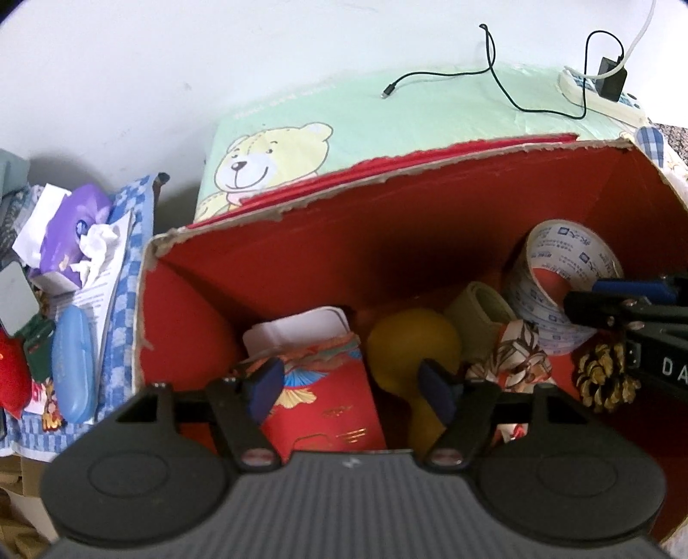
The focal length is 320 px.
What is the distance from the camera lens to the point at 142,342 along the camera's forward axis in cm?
10.4

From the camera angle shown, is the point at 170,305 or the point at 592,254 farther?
the point at 592,254

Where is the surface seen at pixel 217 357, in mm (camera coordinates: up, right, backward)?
(-42, -79, -170)

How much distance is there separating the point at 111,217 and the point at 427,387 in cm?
48.7

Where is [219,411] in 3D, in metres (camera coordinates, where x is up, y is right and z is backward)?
(-0.034, -0.037, -0.077)

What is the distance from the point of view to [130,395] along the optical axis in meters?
0.242

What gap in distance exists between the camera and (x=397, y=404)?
7.63 inches

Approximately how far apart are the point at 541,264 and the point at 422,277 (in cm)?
11.2

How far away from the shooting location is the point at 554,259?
22.6 cm

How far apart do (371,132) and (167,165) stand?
390 mm

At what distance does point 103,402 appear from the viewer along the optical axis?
0.773 feet

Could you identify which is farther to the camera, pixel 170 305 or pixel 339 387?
pixel 339 387

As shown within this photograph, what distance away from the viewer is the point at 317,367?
0.585 feet

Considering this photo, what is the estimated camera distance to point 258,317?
210mm

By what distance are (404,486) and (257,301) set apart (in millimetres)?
161

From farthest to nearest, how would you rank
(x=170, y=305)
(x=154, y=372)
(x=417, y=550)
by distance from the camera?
(x=170, y=305), (x=154, y=372), (x=417, y=550)

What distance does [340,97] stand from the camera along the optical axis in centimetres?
41.3

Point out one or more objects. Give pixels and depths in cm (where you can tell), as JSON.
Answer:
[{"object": "red packet", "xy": [331, 400], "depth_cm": 16.7}, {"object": "big tape roll", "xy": [559, 267], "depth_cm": 22.8}, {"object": "green bear sheet", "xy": [387, 116], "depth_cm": 37.4}, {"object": "patterned cloth", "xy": [520, 357], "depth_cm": 16.2}, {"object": "blue case", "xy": [73, 361]}, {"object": "gold pine cone", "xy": [606, 383], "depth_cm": 15.6}]
